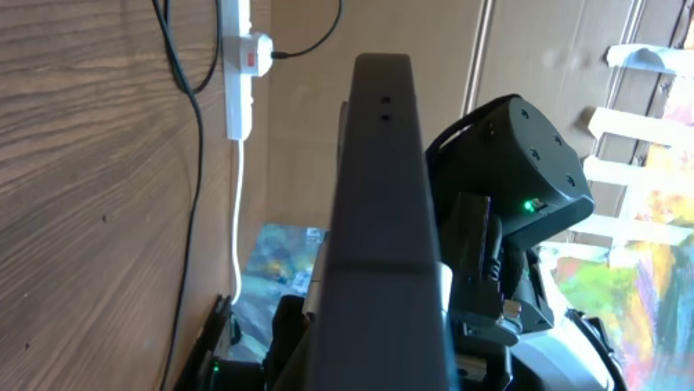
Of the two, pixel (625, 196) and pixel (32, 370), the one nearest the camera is pixel (32, 370).
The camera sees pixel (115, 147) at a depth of 33 cm.
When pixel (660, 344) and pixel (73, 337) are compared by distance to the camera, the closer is pixel (73, 337).
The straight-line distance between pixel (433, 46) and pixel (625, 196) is 59 cm.
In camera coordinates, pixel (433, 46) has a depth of 91 cm.
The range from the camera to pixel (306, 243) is 109 cm.
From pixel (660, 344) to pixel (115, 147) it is 141 cm.
